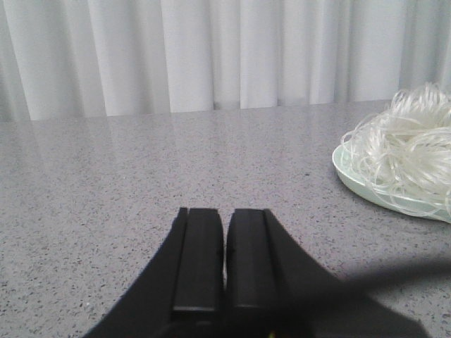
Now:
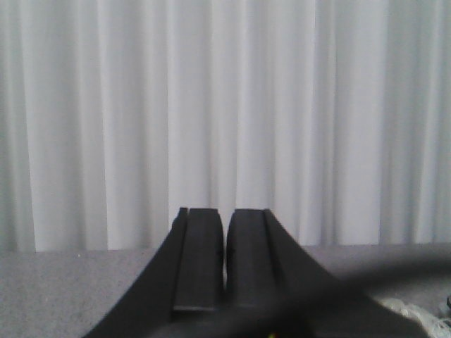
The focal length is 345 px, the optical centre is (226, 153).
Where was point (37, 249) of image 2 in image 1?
[32, 117]
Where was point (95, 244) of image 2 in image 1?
[93, 112]
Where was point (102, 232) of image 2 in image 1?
[98, 97]
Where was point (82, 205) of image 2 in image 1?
[72, 69]
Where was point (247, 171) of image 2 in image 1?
[252, 17]
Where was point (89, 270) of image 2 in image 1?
[87, 128]
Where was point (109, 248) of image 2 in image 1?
[107, 113]
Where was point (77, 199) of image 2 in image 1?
[66, 62]
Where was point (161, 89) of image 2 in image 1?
out of view
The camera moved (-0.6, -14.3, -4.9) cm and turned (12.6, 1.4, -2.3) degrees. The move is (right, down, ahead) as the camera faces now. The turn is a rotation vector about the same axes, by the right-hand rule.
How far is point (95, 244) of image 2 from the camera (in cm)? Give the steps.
Match in image 1: (93, 112)
Lens distortion: small
Without the rotation = (93, 112) rotated by (-12.6, -1.4, 2.3) degrees = (84, 183)
Shift in y = 183 - 244 = -61 px
Pixels from centre = 183 - 153 = 30 px
Depth = (focal length × move down - pixels from centre × move ahead) / shift = (345 × (-14.3) - 30 × (-4.9)) / (-61) = (-4933.5 - (-147)) / (-61) = -4786.5 / (-61) = 78.5 cm
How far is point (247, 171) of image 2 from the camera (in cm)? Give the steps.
Match in image 1: (252, 17)
Lens distortion: small
Without the rotation = (252, 17) rotated by (-12.6, -1.4, 2.3) degrees = (246, 100)
Shift in y = 100 - 171 = -71 px
Pixels from centre = 100 - 153 = -53 px
Depth = (focal length × move down - pixels from centre × move ahead) / shift = (345 × (-14.3) - (-53) × (-4.9)) / (-71) = (-4933.5 - 259.7) / (-71) = -5193.2 / (-71) = 73.1 cm
